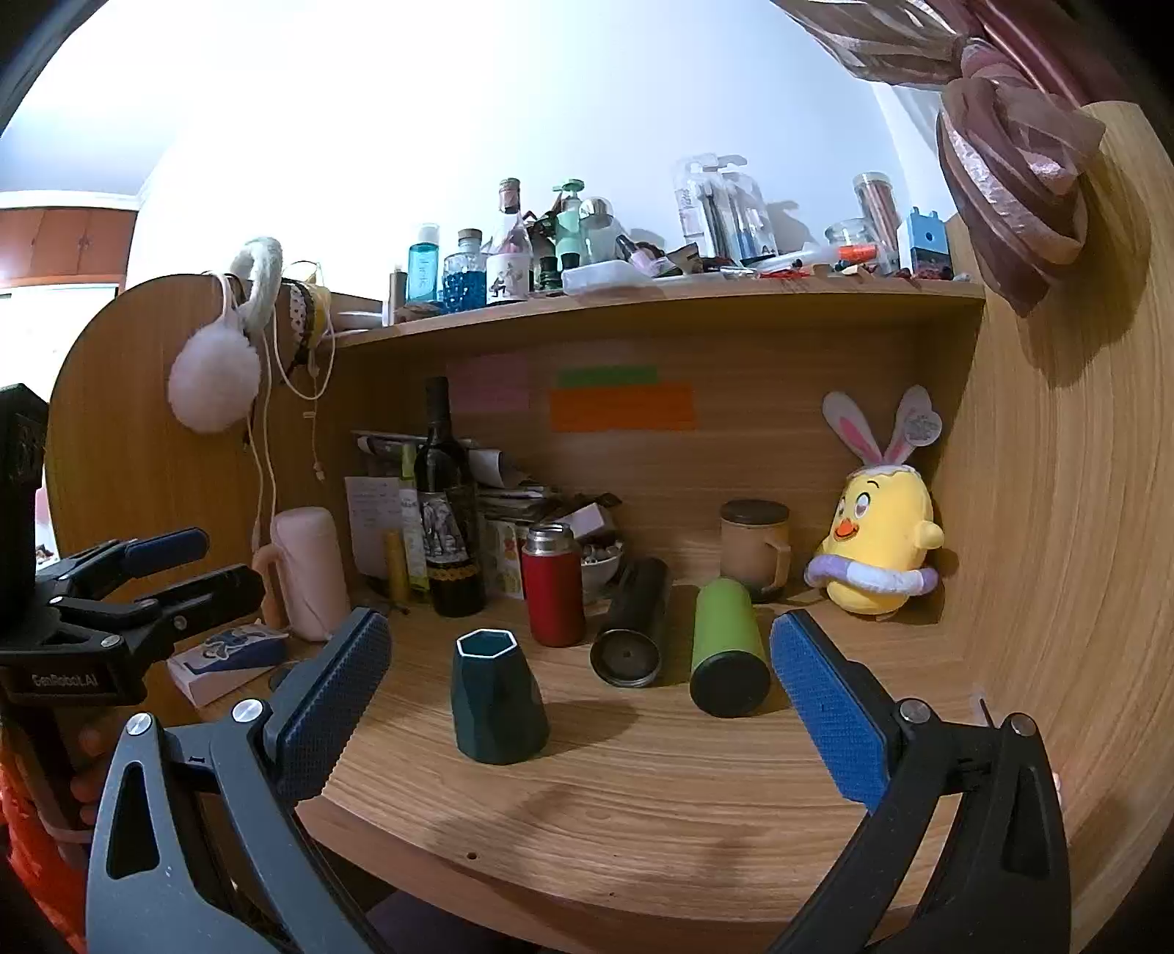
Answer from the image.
Would shifting the yellow plush chick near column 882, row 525 to the right, in the camera's view, reduce its clearance from the dark bottle near column 446, row 488?
no
To put the yellow plush chick at the image centre by turning the camera, should the camera turn right or left?
right
If they were exactly equal in size, which would fill more of the frame: the dark green cup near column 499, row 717 or the dark bottle near column 446, row 488?
the dark green cup
Would the lens need a longer focus distance for the red flask than for the dark green cup?
yes
